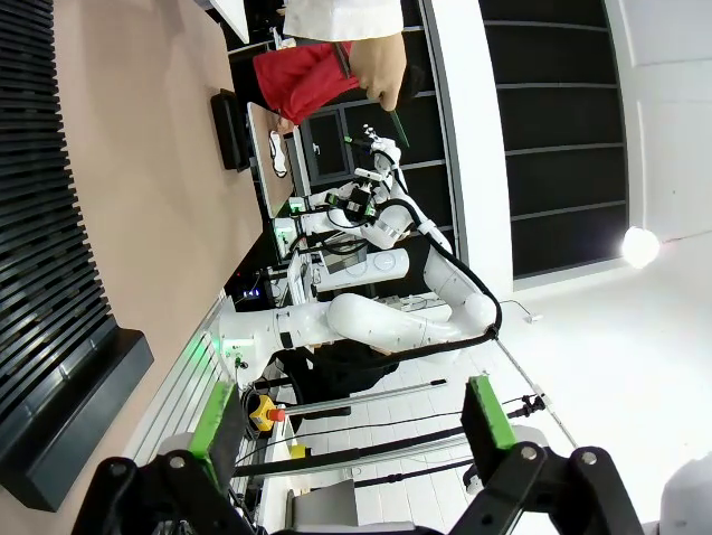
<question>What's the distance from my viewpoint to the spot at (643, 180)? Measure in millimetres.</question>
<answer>About 4684 millimetres.</answer>
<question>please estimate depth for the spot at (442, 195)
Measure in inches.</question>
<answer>About 195.5 inches.</answer>
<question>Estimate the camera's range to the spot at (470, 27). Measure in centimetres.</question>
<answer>About 403.5 centimetres.</answer>
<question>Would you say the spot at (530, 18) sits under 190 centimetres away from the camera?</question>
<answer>No.</answer>
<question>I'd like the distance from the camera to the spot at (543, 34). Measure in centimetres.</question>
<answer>About 425.1 centimetres.</answer>
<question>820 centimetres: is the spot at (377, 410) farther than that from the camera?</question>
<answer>No.</answer>
